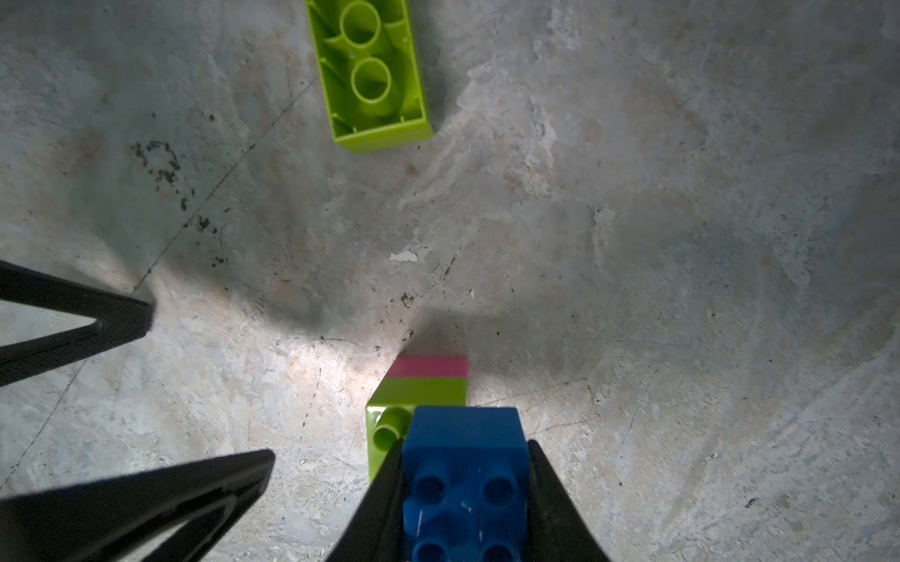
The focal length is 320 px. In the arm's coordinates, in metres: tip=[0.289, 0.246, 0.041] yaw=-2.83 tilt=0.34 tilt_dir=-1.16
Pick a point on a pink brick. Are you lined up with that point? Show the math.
Pink brick: pixel (432, 366)
Going straight down, the gripper lands at: (460, 458)
Error right in the image ≈ -0.012 m
Error up in the image ≈ 0.013 m
Image right, in the arm's axes = (cos(yaw), sin(yaw)) = (cos(-2.83), sin(-2.83)) = (-0.952, -0.307)
Image up, in the arm's axes = (-sin(yaw), cos(yaw)) = (0.307, -0.952)
Move = error right × image right + error up × image up = -0.012 × (-0.952, -0.307) + 0.013 × (0.307, -0.952) = (0.015, -0.009) m
Target = tip + move = (0.289, 0.246) + (0.015, -0.009) = (0.304, 0.237) m
Length of the move = √(0.015² + (-0.009)²) = 0.017 m
Lined up (within 0.02 m)? 0.017 < 0.02, so yes
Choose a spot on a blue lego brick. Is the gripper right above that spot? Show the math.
Blue lego brick: pixel (465, 467)
Going straight down, the gripper lands at: (460, 458)
Error right in the image ≈ 0.001 m
Error up in the image ≈ 0.010 m, after correcting for the viewing angle (in raw pixels, the point is below the landing spot)
Image right, in the arm's axes = (cos(yaw), sin(yaw)) = (cos(-2.83), sin(-2.83)) = (-0.952, -0.307)
Image up, in the arm's axes = (-sin(yaw), cos(yaw)) = (0.307, -0.952)
Move = error right × image right + error up × image up = 0.001 × (-0.952, -0.307) + 0.010 × (0.307, -0.952) = (0.002, -0.010) m
Target = tip + move = (0.289, 0.246) + (0.002, -0.010) = (0.291, 0.236) m
Length of the move = √(0.002² + (-0.010)²) = 0.010 m
Lined up (within 0.02 m)? 0.010 < 0.02, so yes
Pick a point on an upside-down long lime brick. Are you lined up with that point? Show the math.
Upside-down long lime brick: pixel (373, 78)
Going straight down, the gripper lands at: (460, 458)
Error right in the image ≈ -0.031 m
Error up in the image ≈ 0.111 m
Image right, in the arm's axes = (cos(yaw), sin(yaw)) = (cos(-2.83), sin(-2.83)) = (-0.952, -0.307)
Image up, in the arm's axes = (-sin(yaw), cos(yaw)) = (0.307, -0.952)
Move = error right × image right + error up × image up = -0.031 × (-0.952, -0.307) + 0.111 × (0.307, -0.952) = (0.064, -0.096) m
Target = tip + move = (0.289, 0.246) + (0.064, -0.096) = (0.353, 0.150) m
Length of the move = √(0.064² + (-0.096)²) = 0.115 m
Lined up (within 0.02 m)? 0.115 ≥ 0.02, so no
